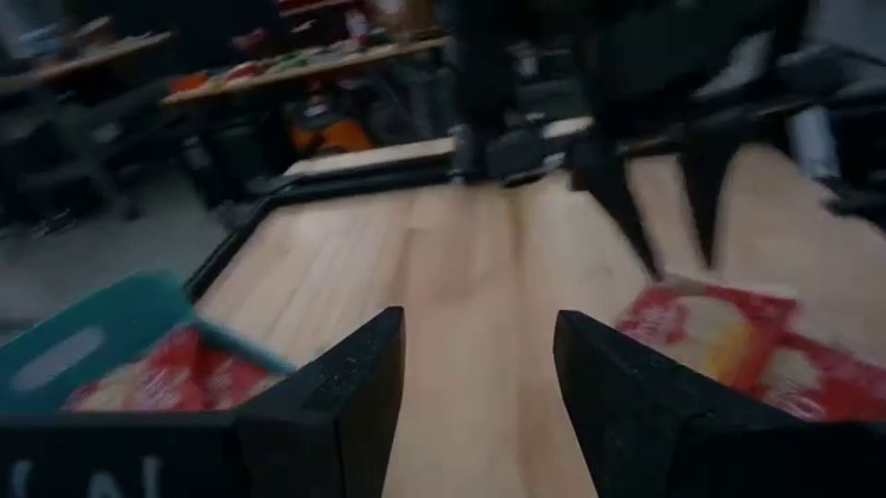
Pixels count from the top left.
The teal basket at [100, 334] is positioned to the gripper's left.
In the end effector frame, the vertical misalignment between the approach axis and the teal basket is 12.7 centimetres down.
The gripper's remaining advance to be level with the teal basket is 21.5 centimetres.
